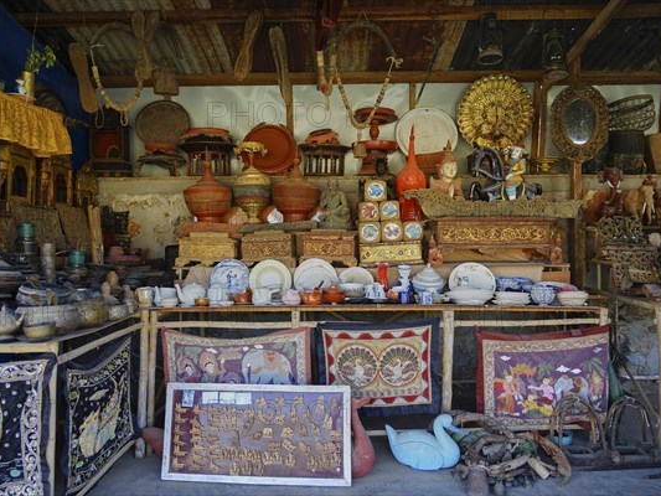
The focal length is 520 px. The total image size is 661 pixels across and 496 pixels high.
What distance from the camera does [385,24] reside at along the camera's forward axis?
5315mm

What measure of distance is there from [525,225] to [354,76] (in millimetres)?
2865

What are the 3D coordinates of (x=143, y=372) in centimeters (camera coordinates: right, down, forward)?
(-134, 89, 369)

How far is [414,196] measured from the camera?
4323 mm

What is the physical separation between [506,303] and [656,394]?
234cm

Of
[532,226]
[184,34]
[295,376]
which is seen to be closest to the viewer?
[295,376]

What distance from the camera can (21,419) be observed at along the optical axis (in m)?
2.60

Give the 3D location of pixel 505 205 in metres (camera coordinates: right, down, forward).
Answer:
(1.45, -0.35, 4.29)

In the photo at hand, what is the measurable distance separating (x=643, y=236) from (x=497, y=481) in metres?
2.93

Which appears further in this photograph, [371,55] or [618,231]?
[371,55]

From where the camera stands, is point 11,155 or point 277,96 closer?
point 11,155

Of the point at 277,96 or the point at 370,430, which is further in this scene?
the point at 277,96

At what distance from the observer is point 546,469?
3.19 metres

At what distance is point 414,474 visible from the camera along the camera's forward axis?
329 centimetres

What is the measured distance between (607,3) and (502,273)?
9.35 feet

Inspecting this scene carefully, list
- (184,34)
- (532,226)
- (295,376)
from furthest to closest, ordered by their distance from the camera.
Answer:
(184,34) > (532,226) > (295,376)

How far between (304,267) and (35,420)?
227cm

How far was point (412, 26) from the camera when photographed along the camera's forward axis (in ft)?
17.5

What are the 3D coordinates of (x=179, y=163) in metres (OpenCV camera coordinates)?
(-1.71, -0.96, 5.83)

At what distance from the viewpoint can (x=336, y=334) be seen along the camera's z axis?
3737 mm

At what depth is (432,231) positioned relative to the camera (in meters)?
4.41

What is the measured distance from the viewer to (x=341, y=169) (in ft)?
19.2

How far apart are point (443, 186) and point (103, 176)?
3.62m
